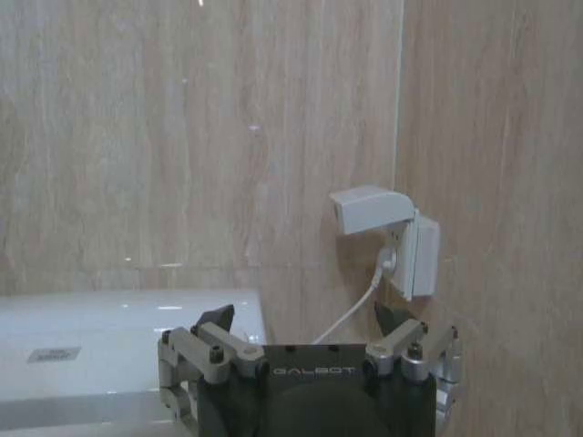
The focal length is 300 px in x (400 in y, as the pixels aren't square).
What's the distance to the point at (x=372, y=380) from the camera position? 0.13 metres
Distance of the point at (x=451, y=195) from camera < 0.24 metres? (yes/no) No
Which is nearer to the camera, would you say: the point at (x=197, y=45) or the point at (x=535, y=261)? The point at (x=535, y=261)
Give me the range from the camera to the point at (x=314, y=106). 0.51 metres
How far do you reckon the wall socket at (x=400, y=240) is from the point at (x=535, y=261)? 0.18 metres
